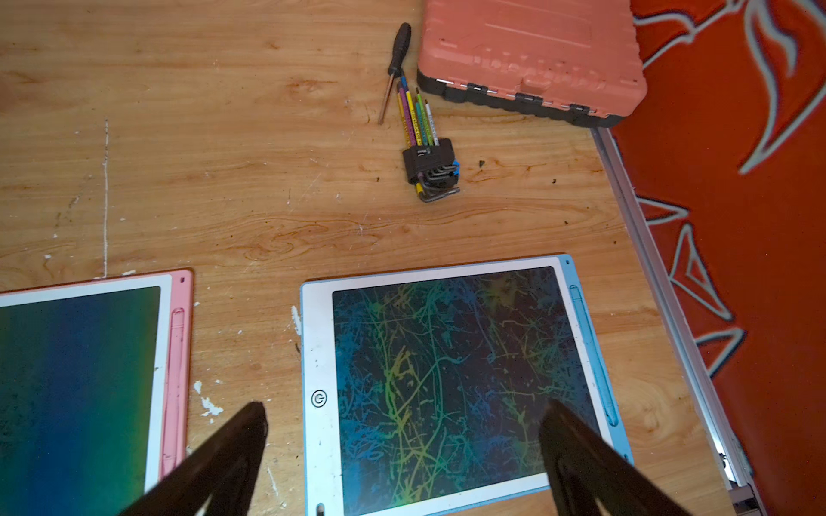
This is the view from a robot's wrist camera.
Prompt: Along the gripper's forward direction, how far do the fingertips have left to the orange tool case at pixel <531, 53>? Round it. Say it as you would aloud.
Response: Thirteen inches.

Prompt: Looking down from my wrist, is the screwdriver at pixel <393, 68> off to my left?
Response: Yes.

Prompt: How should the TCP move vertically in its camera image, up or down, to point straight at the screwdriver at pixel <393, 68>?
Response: Up.

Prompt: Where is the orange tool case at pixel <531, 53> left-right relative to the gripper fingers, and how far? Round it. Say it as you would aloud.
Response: Five inches right.

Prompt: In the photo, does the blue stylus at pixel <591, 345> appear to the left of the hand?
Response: No.

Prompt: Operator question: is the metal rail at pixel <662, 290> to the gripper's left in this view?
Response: No.

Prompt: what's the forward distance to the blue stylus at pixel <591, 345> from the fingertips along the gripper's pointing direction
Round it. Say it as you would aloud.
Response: Six inches.

